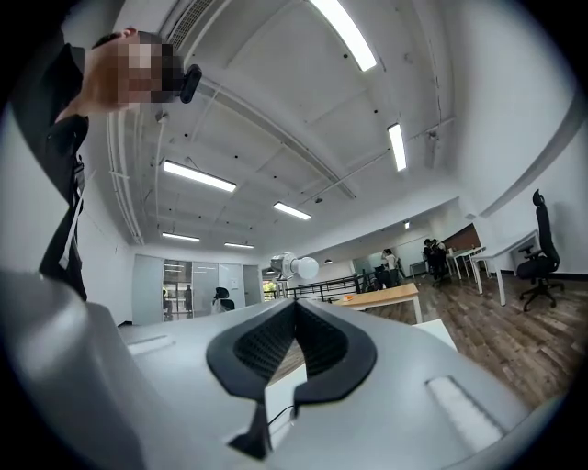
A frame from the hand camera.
The spot at pixel (373, 296) appears at a camera distance of 169 cm.
The spot at pixel (236, 262) and the spot at pixel (356, 254) sit about 514 cm from each other.
Comparing the spot at pixel (204, 162) with the spot at pixel (273, 240), the object at greater depth is the spot at pixel (273, 240).
The range from the camera to the spot at pixel (236, 262) is 587 cm.
The vector from the spot at pixel (258, 295) to the spot at pixel (273, 240) has a length of 255 cm.
